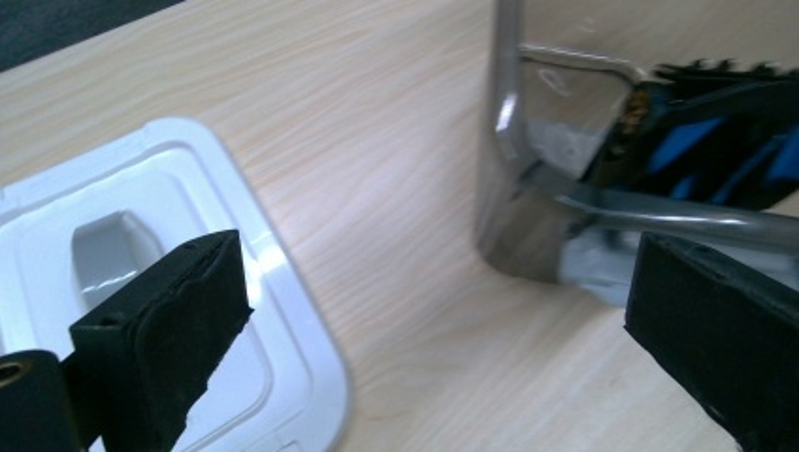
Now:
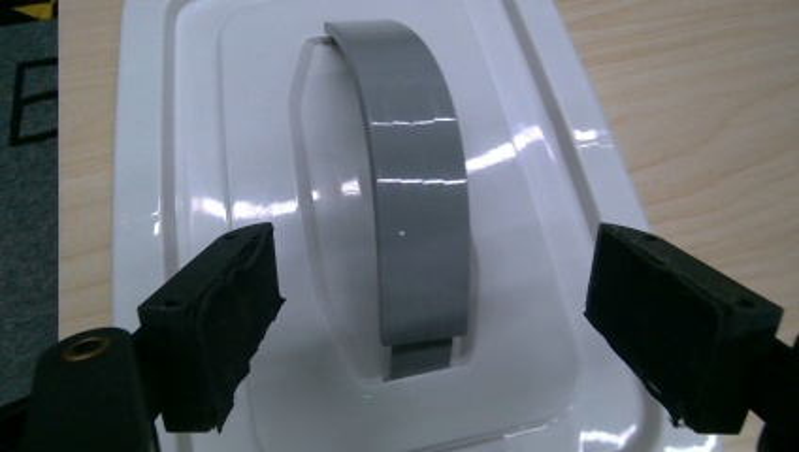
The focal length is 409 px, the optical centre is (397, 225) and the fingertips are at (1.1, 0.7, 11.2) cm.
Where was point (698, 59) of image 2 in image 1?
[332, 158]
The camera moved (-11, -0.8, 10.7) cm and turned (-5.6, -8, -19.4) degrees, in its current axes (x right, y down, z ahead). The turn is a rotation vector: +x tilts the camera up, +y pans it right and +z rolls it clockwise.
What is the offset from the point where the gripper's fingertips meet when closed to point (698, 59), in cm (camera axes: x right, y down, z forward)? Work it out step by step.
Match in image 1: (332, 158)
Lens distortion: small
Without the rotation = (332, 158) rotated by (5.6, 8, 19.4) degrees = (421, 109)
Disparity in x = 421 - 698 = -277 px
Pixels from centre = 421 - 397 = 24 px
Depth = (focal length · move right - pixels from centre · move ahead) / disparity = (409 · (-11) - 24 · 10.7) / (-277) = (-4499 - 256.8) / (-277) = -4755.8 / (-277) = 17.2 cm
Right of the camera ≈ 12.8 cm
Down from the camera ≈ -7.1 cm
Offset = (right, down, depth) - fingertips = (12.8, -7.1, 17.2) - (1.1, 0.7, 11.2) = (11.7, -7.8, 6.0) cm
Between the fingers? no
